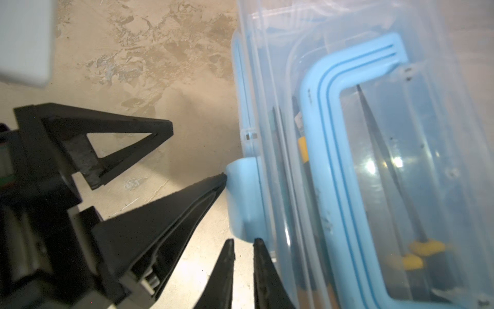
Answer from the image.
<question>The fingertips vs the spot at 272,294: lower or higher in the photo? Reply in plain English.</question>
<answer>The fingertips are higher in the photo.</answer>
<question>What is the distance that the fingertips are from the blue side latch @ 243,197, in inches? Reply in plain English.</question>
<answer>Measured from the fingertips, the blue side latch @ 243,197 is 1.1 inches away.</answer>
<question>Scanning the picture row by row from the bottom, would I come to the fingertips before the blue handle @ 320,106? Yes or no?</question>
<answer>Yes.</answer>
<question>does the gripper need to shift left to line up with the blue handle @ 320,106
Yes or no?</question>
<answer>no</answer>
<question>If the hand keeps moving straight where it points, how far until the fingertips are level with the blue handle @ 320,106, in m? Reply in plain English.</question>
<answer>The approach-axis offset between the TCP and the blue handle @ 320,106 is 0.024 metres.</answer>
